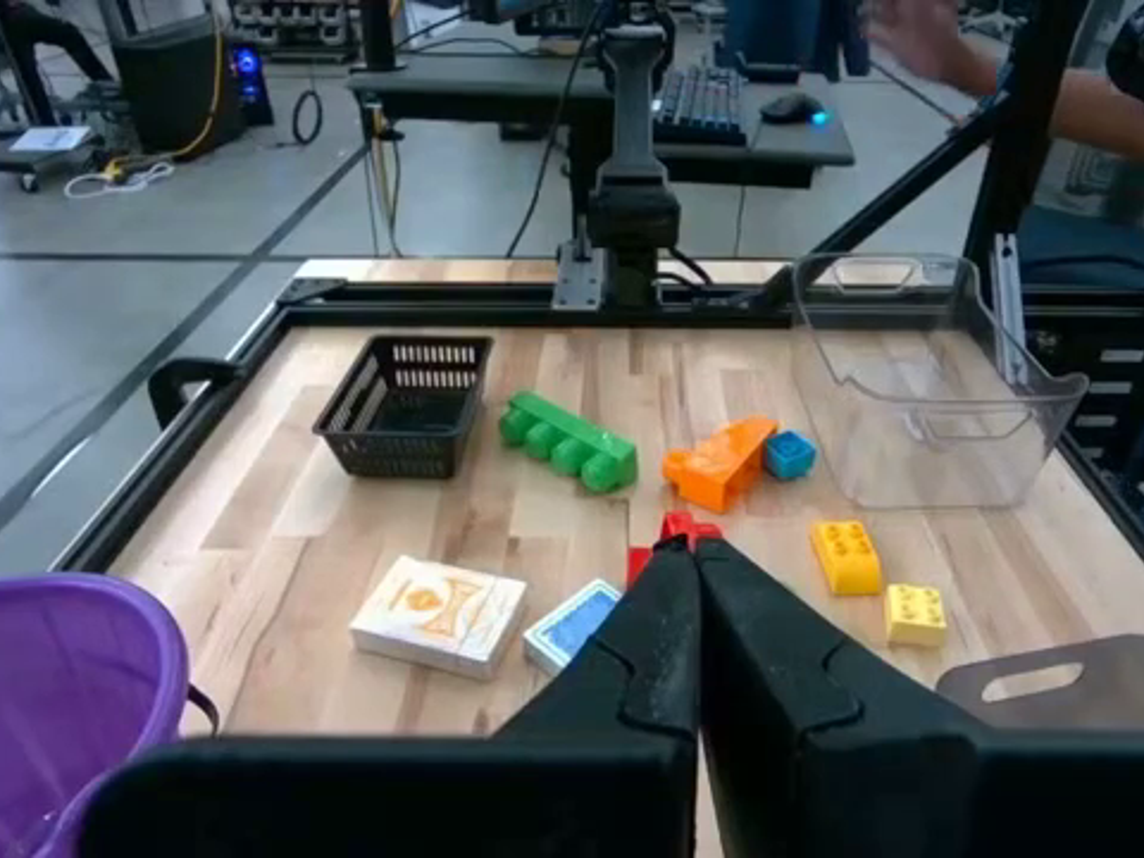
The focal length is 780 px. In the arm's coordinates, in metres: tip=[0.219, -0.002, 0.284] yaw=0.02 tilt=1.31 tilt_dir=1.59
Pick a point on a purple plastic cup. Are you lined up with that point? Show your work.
Purple plastic cup: at (20, 678)
Going straight down, the gripper lands: below the image
Gap right in the image ≈ -0.288 m
Gap up in the image ≈ 0.145 m
Image right, in the arm's axes = (cos(yaw), sin(yaw)) = (cos(0.02), sin(0.02)) = (1.000, 0.020)
Image up, in the arm's axes = (-sin(yaw), cos(yaw)) = (-0.020, 1.000)
Move = gap right · image right + gap up · image up = -0.288 · (1.000, 0.020) + 0.145 · (-0.020, 1.000) = (-0.291, 0.139) m
Target = tip + move = (0.219, -0.002) + (-0.291, 0.139) = (-0.072, 0.137) m
Distance to move = √((-0.291)² + 0.139²) = 0.322 m
Lined up (within 0.02 m)? 0.322 ≥ 0.02, so no
